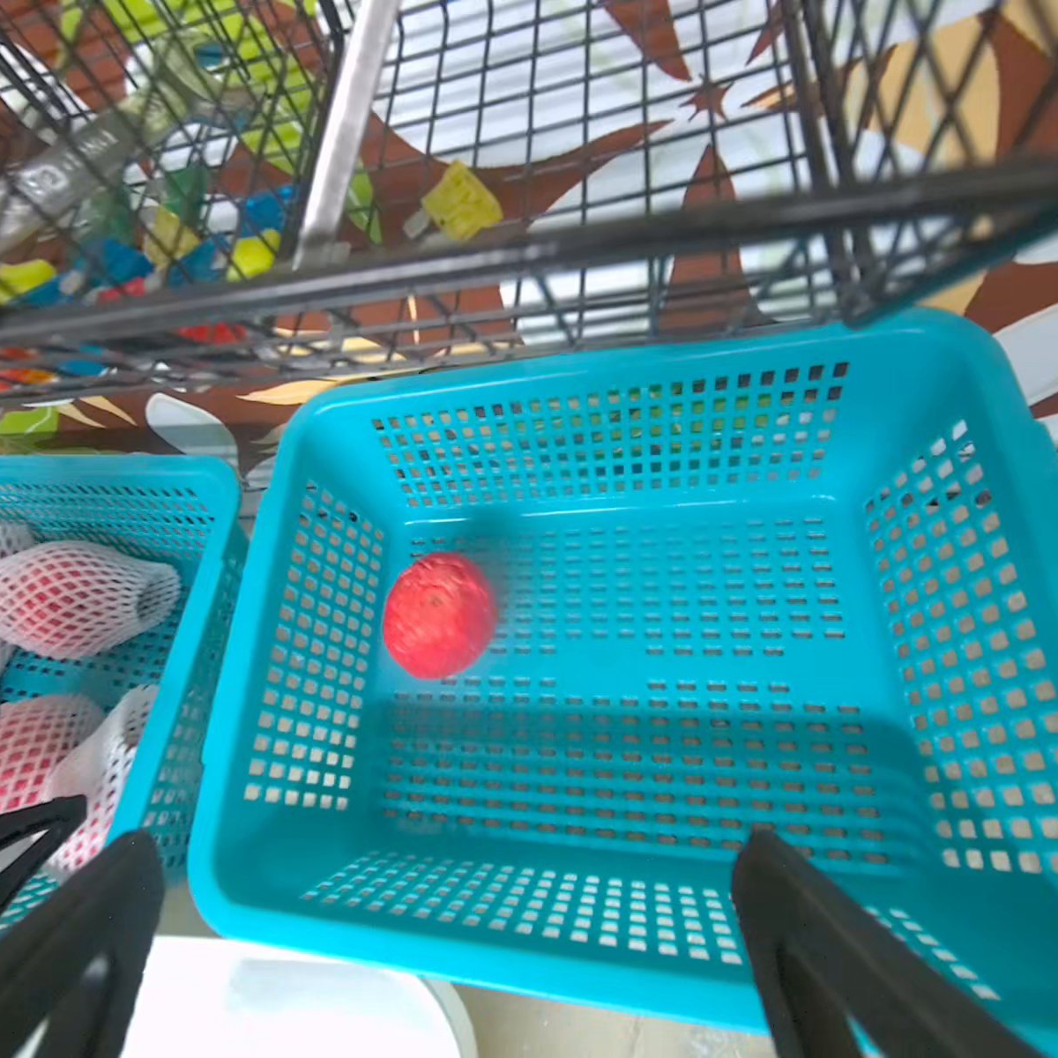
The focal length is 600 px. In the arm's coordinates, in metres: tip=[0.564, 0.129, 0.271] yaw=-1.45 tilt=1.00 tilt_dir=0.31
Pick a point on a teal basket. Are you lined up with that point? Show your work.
Teal basket: pixel (814, 641)
Spot straight below the gripper: (579, 880)
Error right in the picture ~ 0.132 m
Error up in the picture ~ 0.106 m
Picture right, in the arm's axes = (cos(yaw), sin(yaw)) = (cos(-1.45), sin(-1.45)) = (0.121, -0.993)
Picture up, in the arm's axes = (-sin(yaw), cos(yaw)) = (0.993, 0.121)
Move = error right * picture right + error up * picture up = 0.132 * (0.121, -0.993) + 0.106 * (0.993, 0.121) = (0.121, -0.118) m
Target = tip + move = (0.564, 0.129) + (0.121, -0.118) = (0.685, 0.011) m
Length of the move = sqrt(0.121**2 + (-0.118)**2) = 0.169 m
Lined up (within 0.02 m)? 0.169 >= 0.02, so no
